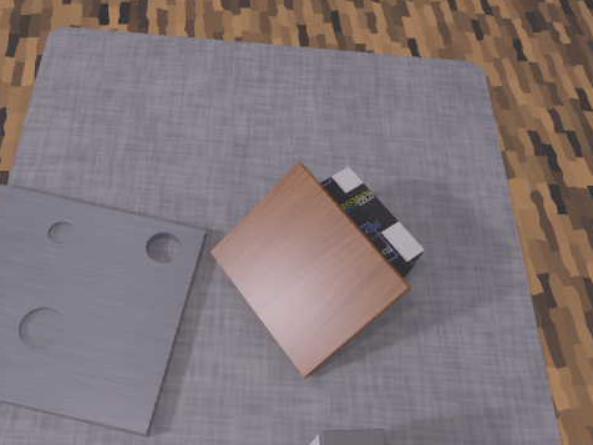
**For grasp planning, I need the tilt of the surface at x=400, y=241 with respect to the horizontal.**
0 deg

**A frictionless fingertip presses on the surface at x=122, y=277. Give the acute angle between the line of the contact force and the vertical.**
0 deg

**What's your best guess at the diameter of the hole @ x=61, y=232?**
2.0cm

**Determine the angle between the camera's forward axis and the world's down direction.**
33 deg

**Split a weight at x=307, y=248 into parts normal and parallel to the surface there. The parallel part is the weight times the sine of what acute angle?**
39 deg

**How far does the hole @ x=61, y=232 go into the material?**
0.4cm

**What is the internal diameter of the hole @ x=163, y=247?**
2.7cm

